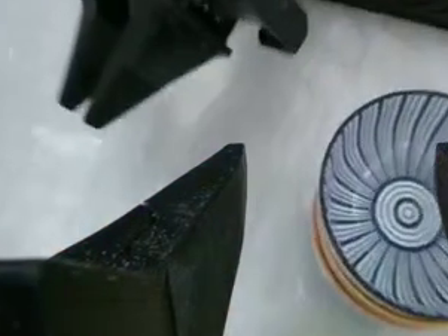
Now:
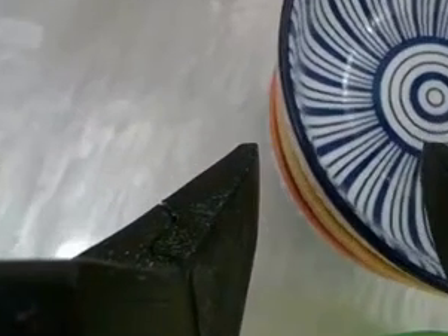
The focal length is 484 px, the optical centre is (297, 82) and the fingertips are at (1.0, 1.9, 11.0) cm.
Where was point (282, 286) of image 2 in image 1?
out of view
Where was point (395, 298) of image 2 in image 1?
out of view
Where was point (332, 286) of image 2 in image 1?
out of view
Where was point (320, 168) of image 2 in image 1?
[342, 253]
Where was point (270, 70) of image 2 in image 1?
[311, 198]
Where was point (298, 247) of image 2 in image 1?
[331, 312]
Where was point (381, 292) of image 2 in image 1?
out of view
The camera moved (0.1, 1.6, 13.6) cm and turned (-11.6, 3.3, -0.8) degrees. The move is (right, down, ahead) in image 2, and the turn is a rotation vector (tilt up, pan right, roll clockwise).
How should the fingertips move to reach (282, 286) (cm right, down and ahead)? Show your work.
Match in image 1: out of view, so can't triangulate
Depth by eye ~ 20.3 cm
Right of the camera = (x - centre x) * depth / focal length = (282 - 297) * 20.3 / 484 = -0.6 cm
Down from the camera = (y - centre y) * depth / focal length = (286 - 82) * 20.3 / 484 = 8.6 cm
From the fingertips = (right, down, depth) - fingertips = (-0.6, 8.6, 20.3) - (1.0, 1.9, 11.0) = (-1.6, 6.7, 9.3) cm
Between the fingers? no
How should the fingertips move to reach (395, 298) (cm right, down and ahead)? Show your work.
Match in image 1: out of view, so can't triangulate
Depth by eye ~ 20.8 cm
Right of the camera = (x - centre x) * depth / focal length = (395 - 297) * 20.8 / 484 = 4.2 cm
Down from the camera = (y - centre y) * depth / focal length = (298 - 82) * 20.8 / 484 = 9.3 cm
From the fingertips = (right, down, depth) - fingertips = (4.2, 9.3, 20.8) - (1.0, 1.9, 11.0) = (3.2, 7.4, 9.8) cm
Between the fingers? no
